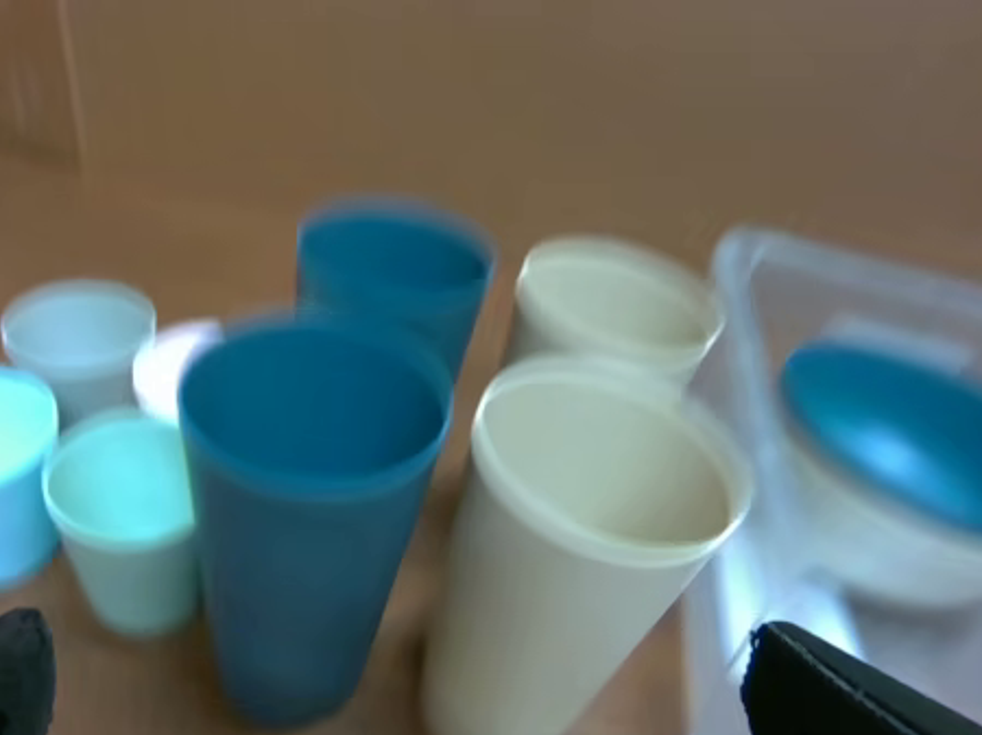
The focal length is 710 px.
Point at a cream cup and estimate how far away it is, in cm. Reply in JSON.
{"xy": [590, 555], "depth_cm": 20.7}
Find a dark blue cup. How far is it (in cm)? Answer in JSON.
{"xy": [310, 502], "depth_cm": 20.8}
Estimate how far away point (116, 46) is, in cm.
63.0
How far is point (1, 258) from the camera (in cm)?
56.3
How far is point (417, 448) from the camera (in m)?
0.26
